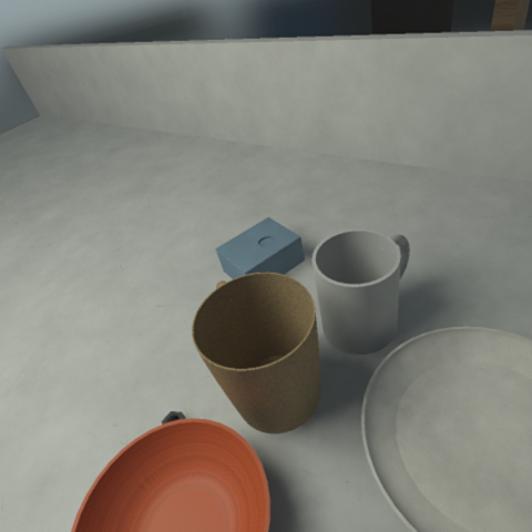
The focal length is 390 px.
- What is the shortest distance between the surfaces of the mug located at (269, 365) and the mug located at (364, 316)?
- 2.5 cm
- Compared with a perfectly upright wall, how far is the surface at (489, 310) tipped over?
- 90°
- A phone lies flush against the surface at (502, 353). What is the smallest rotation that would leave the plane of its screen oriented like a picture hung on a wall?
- 67°
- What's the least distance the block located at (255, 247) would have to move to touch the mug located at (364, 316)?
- 8.0 cm
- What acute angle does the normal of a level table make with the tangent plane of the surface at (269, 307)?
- 3°
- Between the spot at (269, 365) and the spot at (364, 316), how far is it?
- 11.7 cm
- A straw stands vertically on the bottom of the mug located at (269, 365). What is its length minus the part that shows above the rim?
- 10.7 cm
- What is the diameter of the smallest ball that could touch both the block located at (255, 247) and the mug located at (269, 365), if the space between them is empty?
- 5.6 cm
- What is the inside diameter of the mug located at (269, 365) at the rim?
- 9.1 cm
